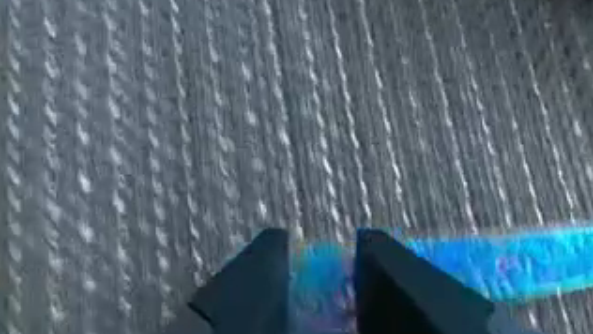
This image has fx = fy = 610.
1. How far away from the viewer does the utensil at (582, 252) sit?
About 12.3 cm
2. Looking at this photo, what's the depth of the placemat at (169, 45)?
About 13.2 cm
3. Where along the depth axis is the spot at (562, 295), counting from the camera?
About 12.0 cm
4. More than 6.7 cm between the camera and the spot at (62, 30)? Write 1 for yes and 0 for no.
1
5. Need depth of the spot at (40, 209) from the camera.
About 11.9 cm
